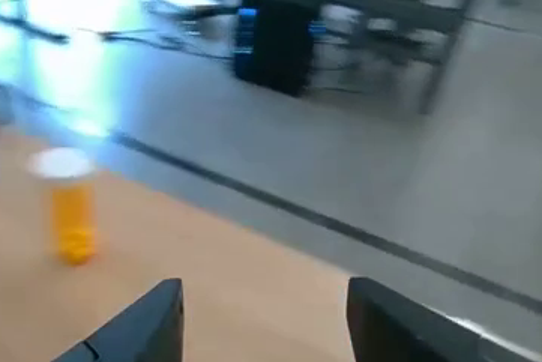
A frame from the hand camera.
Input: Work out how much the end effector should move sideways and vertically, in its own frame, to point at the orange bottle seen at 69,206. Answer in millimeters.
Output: left: 90 millimeters, down: 27 millimeters
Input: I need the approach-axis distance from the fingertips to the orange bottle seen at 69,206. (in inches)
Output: about 5 inches
